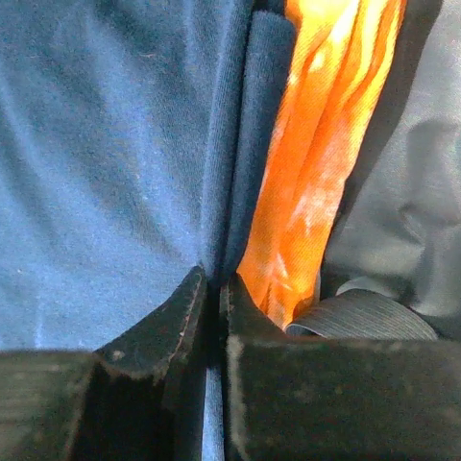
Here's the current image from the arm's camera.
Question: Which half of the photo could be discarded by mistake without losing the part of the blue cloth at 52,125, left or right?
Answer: right

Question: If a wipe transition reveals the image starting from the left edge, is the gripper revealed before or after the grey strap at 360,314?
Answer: before

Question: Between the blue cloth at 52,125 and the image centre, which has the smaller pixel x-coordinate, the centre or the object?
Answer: the object

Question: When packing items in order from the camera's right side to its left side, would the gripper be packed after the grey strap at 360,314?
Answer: yes

